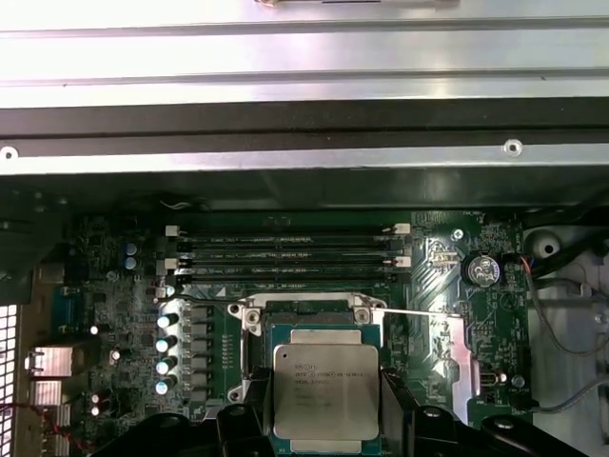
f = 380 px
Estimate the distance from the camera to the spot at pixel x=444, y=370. By my estimate, the spot at pixel x=444, y=370 is 240 mm from the camera.
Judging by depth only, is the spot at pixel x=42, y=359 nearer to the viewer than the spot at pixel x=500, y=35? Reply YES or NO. YES
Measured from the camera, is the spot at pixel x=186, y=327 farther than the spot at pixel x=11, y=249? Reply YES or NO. YES
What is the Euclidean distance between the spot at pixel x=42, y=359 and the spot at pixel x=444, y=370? The distance from the spot at pixel x=42, y=359 to the spot at pixel x=444, y=370 is 244 mm.
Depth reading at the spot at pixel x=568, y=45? The distance between the camera and the spot at pixel x=568, y=45 comes out to 276 mm.
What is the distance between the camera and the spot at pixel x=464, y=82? Looking through the camera, the spot at pixel x=464, y=82 is about 277 mm away.
